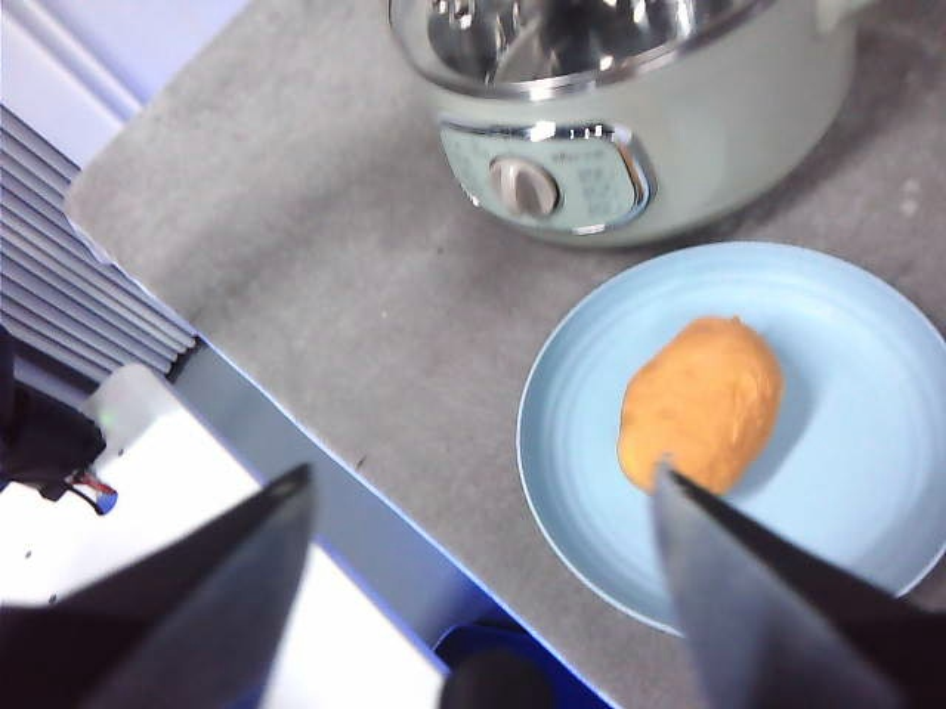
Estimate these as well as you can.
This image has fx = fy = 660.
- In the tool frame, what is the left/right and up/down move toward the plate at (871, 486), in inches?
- Right 6.7 inches, down 3.5 inches
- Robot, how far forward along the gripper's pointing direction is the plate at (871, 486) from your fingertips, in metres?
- 0.138 metres
